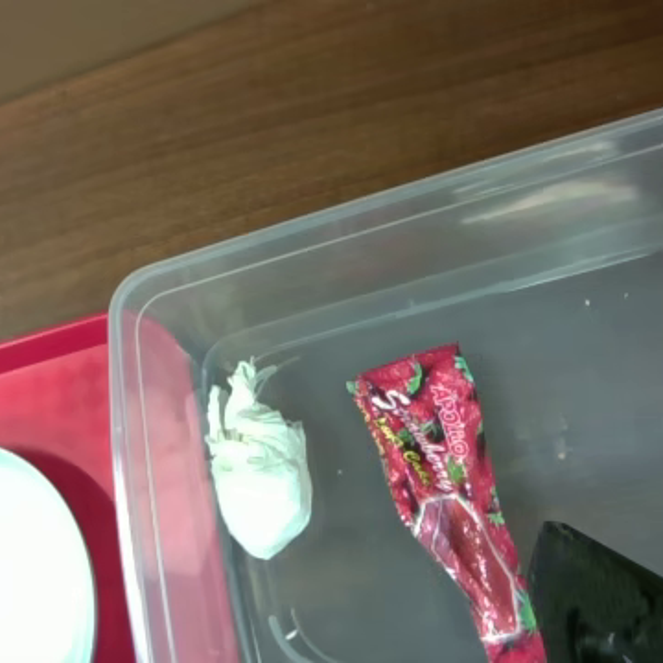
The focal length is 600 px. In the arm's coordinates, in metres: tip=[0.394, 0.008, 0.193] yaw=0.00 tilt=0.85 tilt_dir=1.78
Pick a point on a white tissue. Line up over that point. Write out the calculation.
White tissue: at (255, 441)
Where the gripper would land: (343, 569)
Error right in the picture ≈ -0.035 m
Error up in the picture ≈ 0.054 m
Picture right, in the arm's axes = (cos(yaw), sin(yaw)) = (cos(0.00), sin(0.00)) = (1.000, 0.000)
Picture up, in the arm's axes = (-sin(yaw), cos(yaw)) = (0.000, 1.000)
Move = error right * picture right + error up * picture up = -0.035 * (1.000, 0.000) + 0.054 * (0.000, 1.000) = (-0.035, 0.054) m
Target = tip + move = (0.394, 0.008) + (-0.035, 0.054) = (0.359, 0.062) m
Distance to move = sqrt((-0.035)^2 + 0.054^2) = 0.064 m
Lined up before moving (within 0.02 m)? 0.064 >= 0.02, so no
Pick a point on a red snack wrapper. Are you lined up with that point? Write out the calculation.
Red snack wrapper: at (415, 395)
Where the gripper would land: (343, 569)
Error right in the picture ≈ 0.039 m
Error up in the picture ≈ 0.076 m
Picture right, in the arm's axes = (cos(yaw), sin(yaw)) = (cos(0.00), sin(0.00)) = (1.000, 0.000)
Picture up, in the arm's axes = (-sin(yaw), cos(yaw)) = (0.000, 1.000)
Move = error right * picture right + error up * picture up = 0.039 * (1.000, 0.000) + 0.076 * (0.000, 1.000) = (0.039, 0.076) m
Target = tip + move = (0.394, 0.008) + (0.039, 0.076) = (0.433, 0.084) m
Distance to move = sqrt(0.039^2 + 0.076^2) = 0.085 m
Lined up (within 0.02 m)? 0.085 >= 0.02, so no
